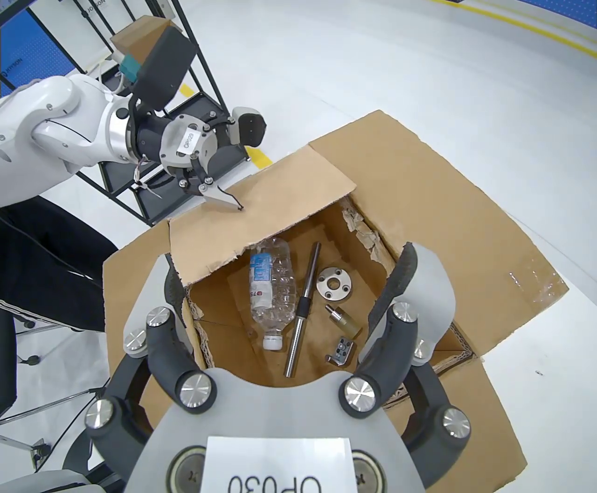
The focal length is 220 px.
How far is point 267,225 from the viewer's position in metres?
0.27

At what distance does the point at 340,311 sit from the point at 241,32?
10.531ft

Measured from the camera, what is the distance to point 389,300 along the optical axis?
0.09 meters

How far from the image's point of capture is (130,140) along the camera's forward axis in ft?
0.84

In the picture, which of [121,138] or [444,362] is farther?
[121,138]

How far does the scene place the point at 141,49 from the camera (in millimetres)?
749

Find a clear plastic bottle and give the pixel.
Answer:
[273, 291]

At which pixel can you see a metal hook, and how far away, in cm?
(343,349), 32.6 cm

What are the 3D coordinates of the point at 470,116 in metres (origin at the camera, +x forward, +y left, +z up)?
(1.250, -1.111, 0.735)

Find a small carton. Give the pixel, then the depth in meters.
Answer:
(140,38), 0.725 meters

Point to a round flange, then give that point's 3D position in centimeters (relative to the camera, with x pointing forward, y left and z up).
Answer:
(334, 282), at (37.6, -8.1, -7.3)

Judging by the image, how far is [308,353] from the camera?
0.35m

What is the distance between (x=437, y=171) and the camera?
0.25 m

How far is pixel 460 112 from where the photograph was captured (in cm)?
128.0

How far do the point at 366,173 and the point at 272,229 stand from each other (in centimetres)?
13.7

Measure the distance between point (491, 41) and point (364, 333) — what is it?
249.6 cm

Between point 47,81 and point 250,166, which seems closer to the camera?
point 47,81

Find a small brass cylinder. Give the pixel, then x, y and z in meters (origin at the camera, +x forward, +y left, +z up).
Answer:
(345, 319), at (0.344, -0.091, -0.124)

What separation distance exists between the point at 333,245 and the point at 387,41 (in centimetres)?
227.2

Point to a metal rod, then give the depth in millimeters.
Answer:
[303,308], 361 millimeters

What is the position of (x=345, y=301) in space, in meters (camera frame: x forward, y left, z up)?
(0.368, -0.098, -0.103)

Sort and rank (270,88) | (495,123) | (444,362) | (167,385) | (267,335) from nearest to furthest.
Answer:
1. (167,385)
2. (444,362)
3. (267,335)
4. (495,123)
5. (270,88)

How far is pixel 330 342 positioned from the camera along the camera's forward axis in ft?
1.14
